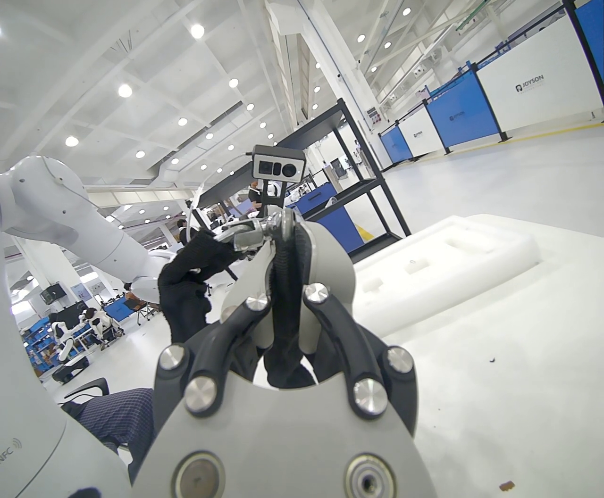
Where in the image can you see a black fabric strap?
(188, 278)

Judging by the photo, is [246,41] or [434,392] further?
[246,41]

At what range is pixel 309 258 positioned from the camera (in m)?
0.100

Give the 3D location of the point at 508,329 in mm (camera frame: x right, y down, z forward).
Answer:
(265, 103, 248)

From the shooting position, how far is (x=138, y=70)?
3.510m

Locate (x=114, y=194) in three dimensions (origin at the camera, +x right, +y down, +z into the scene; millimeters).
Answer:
(-4251, -1203, 5502)

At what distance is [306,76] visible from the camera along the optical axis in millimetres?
5353

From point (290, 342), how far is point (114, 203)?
22.485 ft

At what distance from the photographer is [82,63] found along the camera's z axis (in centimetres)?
269.7

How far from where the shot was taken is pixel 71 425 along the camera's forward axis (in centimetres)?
27.7

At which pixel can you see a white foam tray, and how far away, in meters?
(495, 245), 0.326 meters

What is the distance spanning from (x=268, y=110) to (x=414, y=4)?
4.152 metres

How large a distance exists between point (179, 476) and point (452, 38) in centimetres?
737.1

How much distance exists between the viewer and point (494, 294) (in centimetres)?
30.2

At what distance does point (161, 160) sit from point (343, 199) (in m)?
6.683

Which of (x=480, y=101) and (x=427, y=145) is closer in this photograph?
(x=480, y=101)

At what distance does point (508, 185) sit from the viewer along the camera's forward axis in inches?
71.67

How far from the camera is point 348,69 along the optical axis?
12.546 feet

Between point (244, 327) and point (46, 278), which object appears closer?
point (244, 327)
